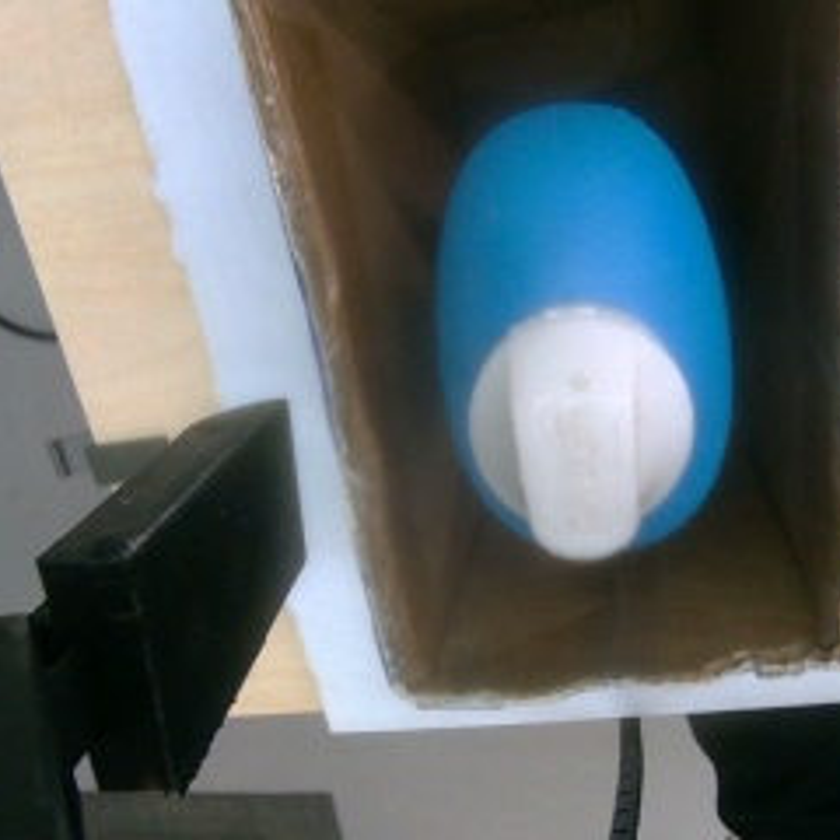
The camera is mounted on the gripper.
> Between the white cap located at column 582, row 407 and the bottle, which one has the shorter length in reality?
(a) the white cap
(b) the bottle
a
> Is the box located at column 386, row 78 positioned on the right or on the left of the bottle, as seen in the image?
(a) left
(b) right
a
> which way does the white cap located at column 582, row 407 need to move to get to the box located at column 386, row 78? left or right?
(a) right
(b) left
b
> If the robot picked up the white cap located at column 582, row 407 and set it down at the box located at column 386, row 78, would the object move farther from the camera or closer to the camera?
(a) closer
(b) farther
b
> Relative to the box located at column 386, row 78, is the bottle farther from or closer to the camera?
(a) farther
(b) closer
b
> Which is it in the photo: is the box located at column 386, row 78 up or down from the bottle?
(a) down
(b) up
b
